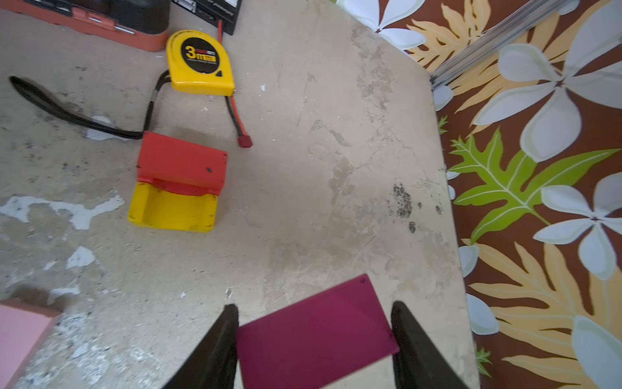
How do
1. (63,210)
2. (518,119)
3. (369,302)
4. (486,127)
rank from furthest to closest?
(486,127)
(518,119)
(63,210)
(369,302)

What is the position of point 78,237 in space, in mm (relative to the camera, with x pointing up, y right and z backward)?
(-31, -173, -162)

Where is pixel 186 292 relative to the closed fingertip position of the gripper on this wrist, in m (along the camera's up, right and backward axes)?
(-0.031, -0.106, -0.095)

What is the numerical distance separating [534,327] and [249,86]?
58.9cm

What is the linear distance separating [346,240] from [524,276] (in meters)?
0.37

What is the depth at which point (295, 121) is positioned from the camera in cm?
29.3

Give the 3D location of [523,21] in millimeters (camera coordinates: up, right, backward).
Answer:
(325, 429, -441)

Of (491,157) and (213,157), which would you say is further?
(491,157)

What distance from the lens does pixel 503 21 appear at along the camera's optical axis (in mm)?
464

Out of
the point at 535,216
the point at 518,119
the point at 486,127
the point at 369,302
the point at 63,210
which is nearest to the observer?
the point at 369,302

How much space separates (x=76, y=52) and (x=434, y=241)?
511 mm

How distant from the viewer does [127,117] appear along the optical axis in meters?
0.20

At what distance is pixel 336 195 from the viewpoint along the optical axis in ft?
0.99

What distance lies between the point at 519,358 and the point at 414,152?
394 millimetres

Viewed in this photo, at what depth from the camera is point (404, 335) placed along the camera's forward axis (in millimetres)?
75

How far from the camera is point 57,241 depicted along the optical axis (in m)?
0.16

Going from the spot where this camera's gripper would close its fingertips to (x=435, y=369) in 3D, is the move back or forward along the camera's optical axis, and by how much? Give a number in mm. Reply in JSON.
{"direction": "back", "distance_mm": 34}

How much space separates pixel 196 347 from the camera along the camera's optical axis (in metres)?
0.07

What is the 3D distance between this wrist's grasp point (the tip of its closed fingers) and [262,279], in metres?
0.14

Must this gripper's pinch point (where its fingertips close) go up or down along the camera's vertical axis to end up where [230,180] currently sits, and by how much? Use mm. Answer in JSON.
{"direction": "up", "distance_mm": 63}

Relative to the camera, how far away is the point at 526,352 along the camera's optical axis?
1.263ft

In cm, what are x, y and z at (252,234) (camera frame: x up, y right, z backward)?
(-4.0, -6.1, -23.0)

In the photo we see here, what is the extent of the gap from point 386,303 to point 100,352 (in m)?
0.30

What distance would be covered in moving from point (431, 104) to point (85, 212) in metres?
0.61

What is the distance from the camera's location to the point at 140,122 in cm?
19.9

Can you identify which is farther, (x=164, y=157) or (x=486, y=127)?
(x=486, y=127)

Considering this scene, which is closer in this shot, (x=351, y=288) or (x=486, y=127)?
(x=351, y=288)
